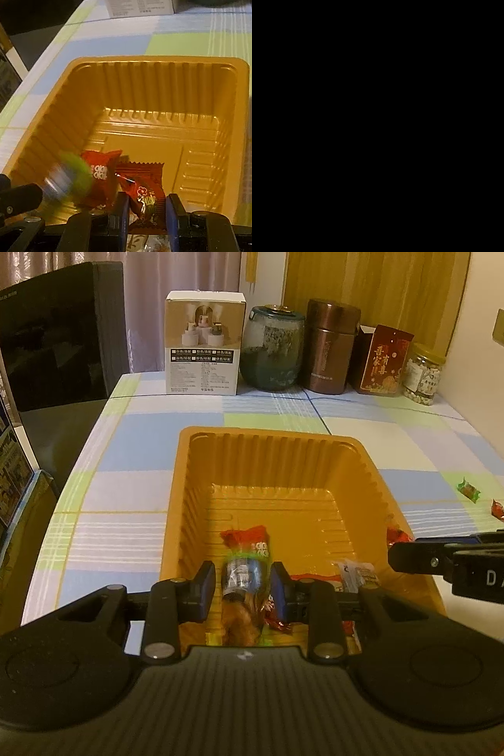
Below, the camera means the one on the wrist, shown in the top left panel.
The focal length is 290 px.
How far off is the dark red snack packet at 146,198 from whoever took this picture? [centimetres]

Roughly 14.0 centimetres.

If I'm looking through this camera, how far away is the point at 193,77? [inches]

Roughly 12.1 inches.

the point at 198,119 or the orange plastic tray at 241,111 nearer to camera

The orange plastic tray at 241,111.

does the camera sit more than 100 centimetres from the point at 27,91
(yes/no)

No.

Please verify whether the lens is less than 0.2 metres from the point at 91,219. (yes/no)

Yes.

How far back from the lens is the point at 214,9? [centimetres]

Roughly 48.9 centimetres.

